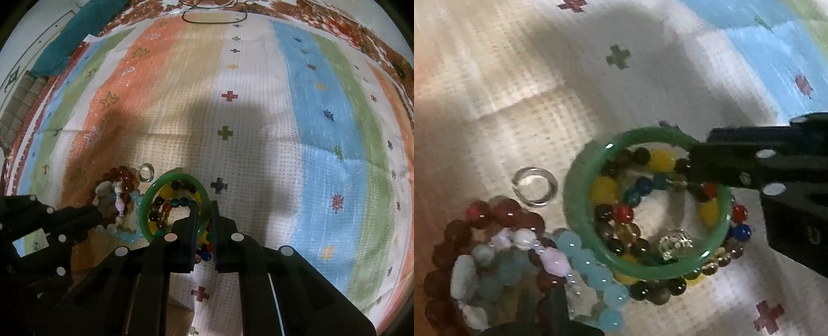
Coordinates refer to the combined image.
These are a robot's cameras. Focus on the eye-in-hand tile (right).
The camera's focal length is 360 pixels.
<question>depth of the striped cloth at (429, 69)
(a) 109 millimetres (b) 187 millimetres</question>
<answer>b</answer>
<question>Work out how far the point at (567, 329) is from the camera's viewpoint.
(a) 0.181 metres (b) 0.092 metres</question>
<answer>b</answer>
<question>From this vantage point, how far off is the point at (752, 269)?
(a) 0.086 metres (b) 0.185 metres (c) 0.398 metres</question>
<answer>b</answer>
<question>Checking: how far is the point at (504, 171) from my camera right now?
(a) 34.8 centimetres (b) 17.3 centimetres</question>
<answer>b</answer>
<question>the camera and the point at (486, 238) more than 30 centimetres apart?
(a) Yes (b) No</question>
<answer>b</answer>
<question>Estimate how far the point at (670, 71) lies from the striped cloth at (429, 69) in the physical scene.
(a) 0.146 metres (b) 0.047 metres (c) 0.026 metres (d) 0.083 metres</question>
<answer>a</answer>
